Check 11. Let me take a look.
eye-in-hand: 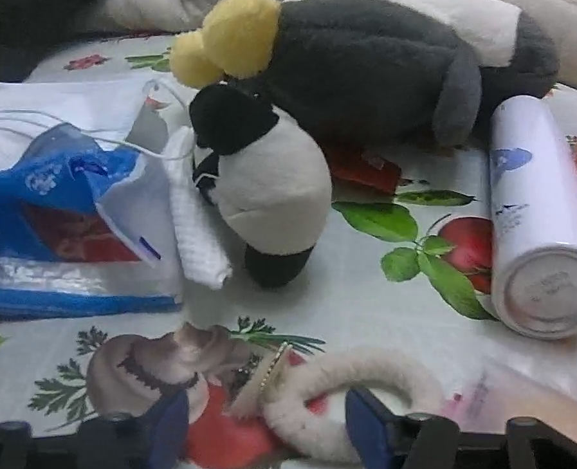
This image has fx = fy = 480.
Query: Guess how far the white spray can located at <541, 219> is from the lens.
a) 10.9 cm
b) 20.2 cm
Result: b
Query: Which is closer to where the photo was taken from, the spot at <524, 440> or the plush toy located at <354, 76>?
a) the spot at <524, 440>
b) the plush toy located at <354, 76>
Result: a
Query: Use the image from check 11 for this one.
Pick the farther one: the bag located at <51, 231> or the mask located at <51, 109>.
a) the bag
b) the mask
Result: b
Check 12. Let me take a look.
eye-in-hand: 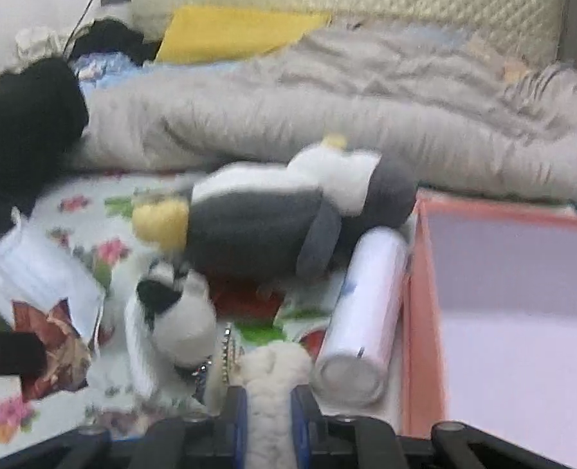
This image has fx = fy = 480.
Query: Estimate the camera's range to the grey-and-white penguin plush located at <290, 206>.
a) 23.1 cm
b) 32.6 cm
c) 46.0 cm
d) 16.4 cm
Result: c
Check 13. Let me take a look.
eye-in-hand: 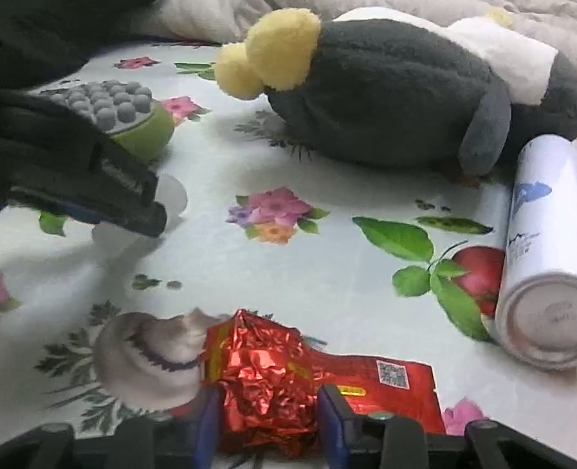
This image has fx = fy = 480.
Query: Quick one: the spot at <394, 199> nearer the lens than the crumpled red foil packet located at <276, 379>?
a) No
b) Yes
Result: a
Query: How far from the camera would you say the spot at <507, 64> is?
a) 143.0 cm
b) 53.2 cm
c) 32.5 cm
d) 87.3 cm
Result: c
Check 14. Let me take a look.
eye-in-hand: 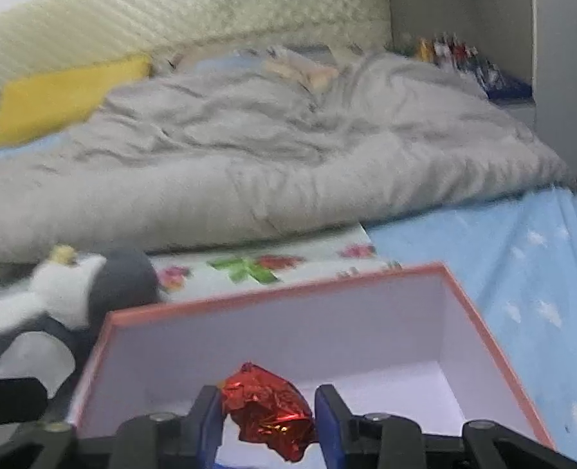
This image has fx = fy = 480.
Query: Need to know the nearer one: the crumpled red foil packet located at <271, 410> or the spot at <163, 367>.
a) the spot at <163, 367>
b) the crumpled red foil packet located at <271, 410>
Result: b
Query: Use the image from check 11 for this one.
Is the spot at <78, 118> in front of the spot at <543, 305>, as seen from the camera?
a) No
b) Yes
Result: a
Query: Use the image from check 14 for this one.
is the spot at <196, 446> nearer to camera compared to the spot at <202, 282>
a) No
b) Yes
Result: b
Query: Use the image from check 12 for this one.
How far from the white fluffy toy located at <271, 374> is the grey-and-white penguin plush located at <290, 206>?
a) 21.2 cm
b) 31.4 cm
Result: b
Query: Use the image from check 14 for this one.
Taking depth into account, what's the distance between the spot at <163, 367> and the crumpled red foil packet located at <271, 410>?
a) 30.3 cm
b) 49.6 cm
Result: a
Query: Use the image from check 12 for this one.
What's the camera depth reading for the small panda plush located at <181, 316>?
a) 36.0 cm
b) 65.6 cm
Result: a
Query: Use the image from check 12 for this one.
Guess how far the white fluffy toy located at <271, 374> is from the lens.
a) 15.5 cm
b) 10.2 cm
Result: a
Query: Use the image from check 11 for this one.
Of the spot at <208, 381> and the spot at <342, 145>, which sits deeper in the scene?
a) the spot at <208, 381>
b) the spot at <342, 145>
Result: b
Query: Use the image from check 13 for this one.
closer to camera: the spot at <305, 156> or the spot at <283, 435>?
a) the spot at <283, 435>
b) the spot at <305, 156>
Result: a
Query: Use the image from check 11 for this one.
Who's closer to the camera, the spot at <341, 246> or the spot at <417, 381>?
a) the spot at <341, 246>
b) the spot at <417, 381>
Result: b
